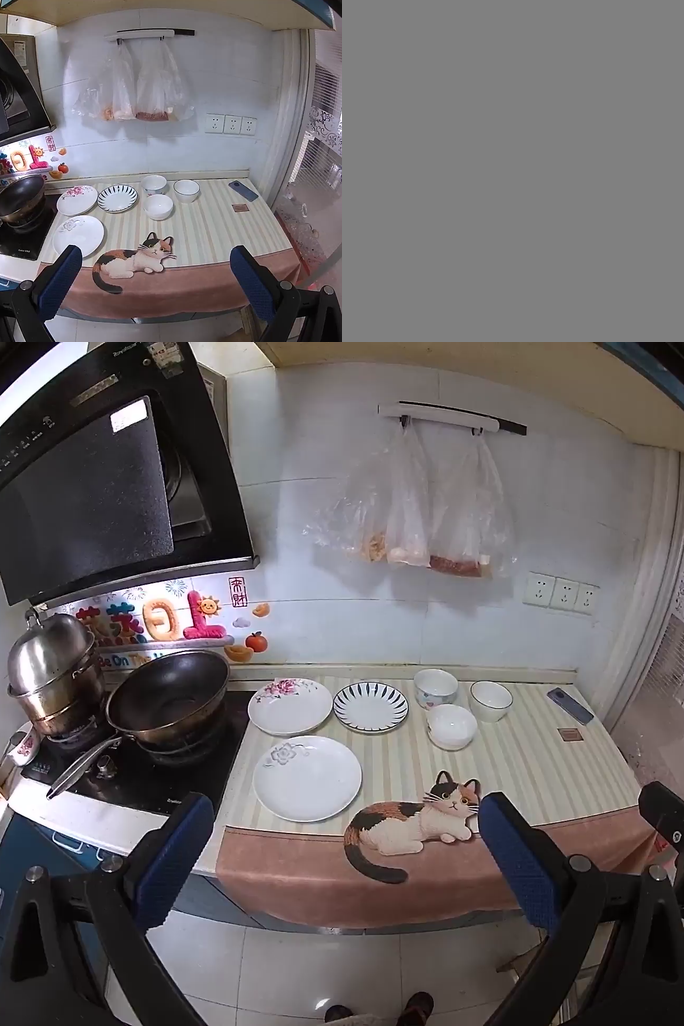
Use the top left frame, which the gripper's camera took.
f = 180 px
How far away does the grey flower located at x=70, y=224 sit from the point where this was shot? 26.1 inches
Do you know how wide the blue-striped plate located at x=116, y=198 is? 7.1 inches
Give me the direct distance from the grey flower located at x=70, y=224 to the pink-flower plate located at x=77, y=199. 6.5 inches
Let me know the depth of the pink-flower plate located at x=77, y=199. 31.3 inches
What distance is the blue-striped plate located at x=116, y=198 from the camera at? 31.2 inches
